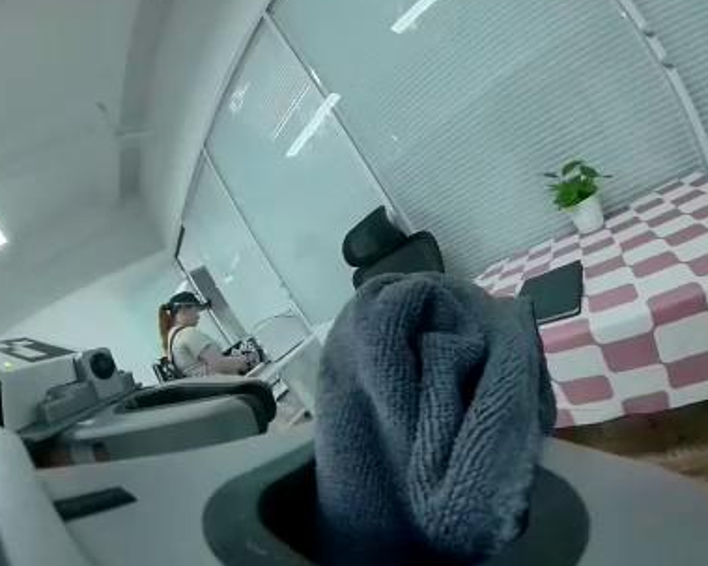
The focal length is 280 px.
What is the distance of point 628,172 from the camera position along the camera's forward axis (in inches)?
22.92

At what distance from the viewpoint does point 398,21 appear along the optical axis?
0.809 meters

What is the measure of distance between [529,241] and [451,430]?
3.429 ft

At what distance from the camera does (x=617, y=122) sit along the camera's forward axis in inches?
21.47

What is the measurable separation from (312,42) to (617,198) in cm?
139.5

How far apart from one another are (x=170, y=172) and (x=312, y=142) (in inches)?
75.55

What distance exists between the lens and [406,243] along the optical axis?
43.09 inches

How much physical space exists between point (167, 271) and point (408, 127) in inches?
135.53

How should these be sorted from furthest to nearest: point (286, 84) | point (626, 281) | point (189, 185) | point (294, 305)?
1. point (189, 185)
2. point (294, 305)
3. point (286, 84)
4. point (626, 281)

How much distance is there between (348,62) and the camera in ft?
3.303

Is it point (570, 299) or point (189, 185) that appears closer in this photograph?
point (570, 299)

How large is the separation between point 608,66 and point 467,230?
749 mm

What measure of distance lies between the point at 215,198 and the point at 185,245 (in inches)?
52.95

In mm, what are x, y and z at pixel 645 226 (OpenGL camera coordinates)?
(658, 125, -434)

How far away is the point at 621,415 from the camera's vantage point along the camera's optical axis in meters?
0.341

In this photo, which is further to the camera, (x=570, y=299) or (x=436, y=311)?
(x=570, y=299)

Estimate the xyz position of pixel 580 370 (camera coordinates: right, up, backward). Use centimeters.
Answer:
(36.8, -15.2, -36.8)

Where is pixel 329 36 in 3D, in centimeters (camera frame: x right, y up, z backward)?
(-14.1, 106.9, -99.5)

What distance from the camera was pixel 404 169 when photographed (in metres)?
1.082

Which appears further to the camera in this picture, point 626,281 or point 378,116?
point 378,116

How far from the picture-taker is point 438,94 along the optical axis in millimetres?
864

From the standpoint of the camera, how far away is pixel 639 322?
28.3 centimetres

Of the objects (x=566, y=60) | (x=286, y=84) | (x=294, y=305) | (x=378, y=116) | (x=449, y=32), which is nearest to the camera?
(x=566, y=60)
